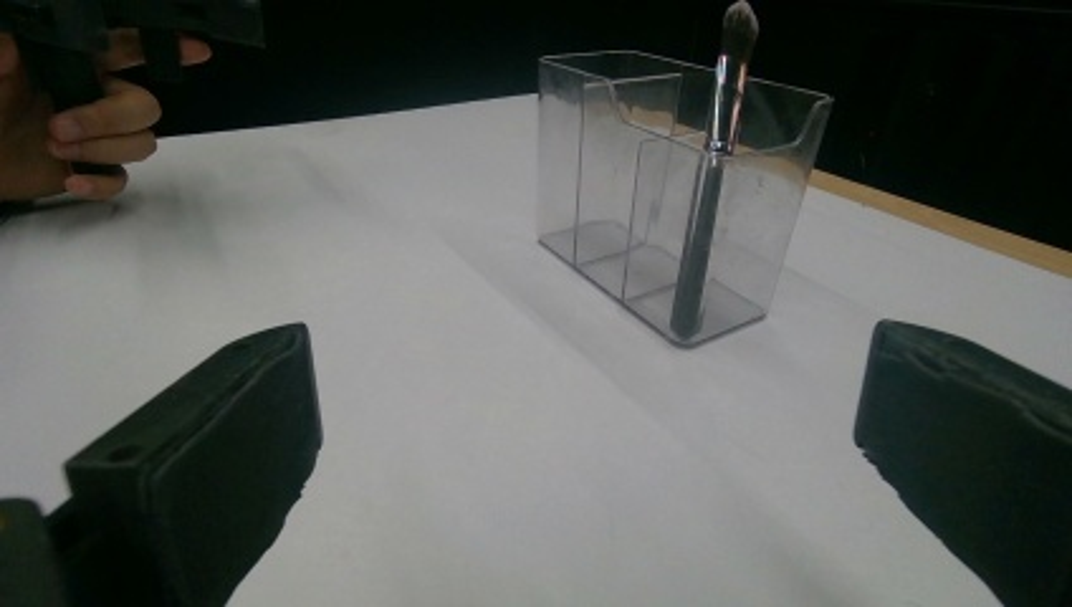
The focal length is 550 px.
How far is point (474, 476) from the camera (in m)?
0.183
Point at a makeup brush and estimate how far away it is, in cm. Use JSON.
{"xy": [726, 130], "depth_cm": 23.5}
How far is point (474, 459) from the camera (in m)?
0.189
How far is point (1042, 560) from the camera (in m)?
0.061
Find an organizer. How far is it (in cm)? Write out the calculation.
Position in the image: (605, 221)
Opposite edges: (540, 172), (792, 229)
Apparent size = √((792 - 540)² + (229 - 172)²) = 258 px
Actual size ≈ 13.0 cm
Depth = focal length × actual size / apparent size = 550 × 13.0 / 258 = 27.7 cm
